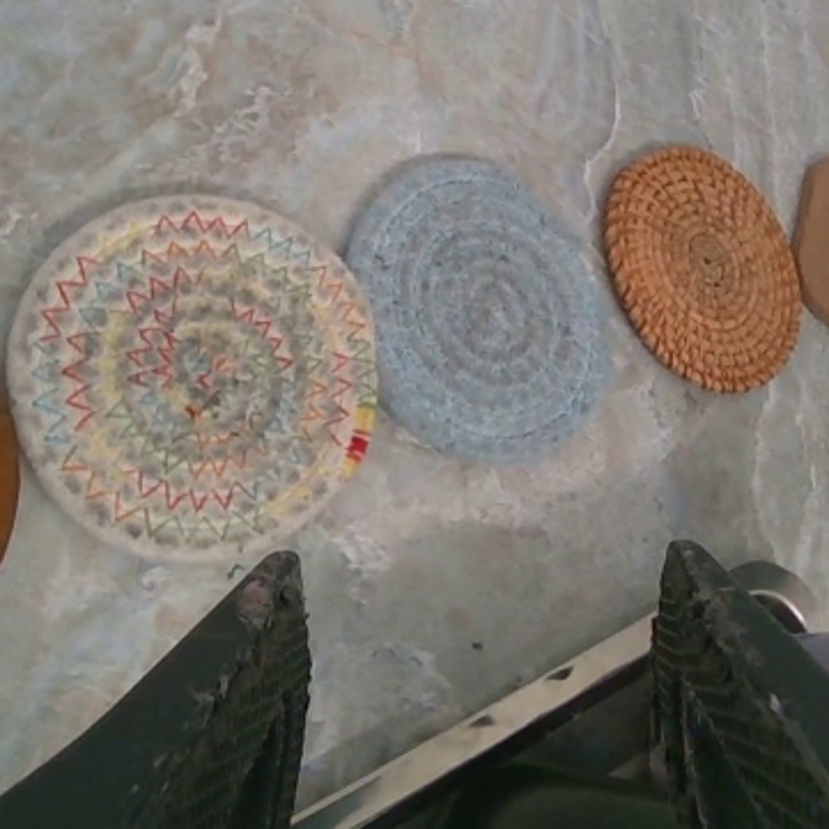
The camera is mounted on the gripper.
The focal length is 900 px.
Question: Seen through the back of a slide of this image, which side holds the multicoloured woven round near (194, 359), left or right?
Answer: right

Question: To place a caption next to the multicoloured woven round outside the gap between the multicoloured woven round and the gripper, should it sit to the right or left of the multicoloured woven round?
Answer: left

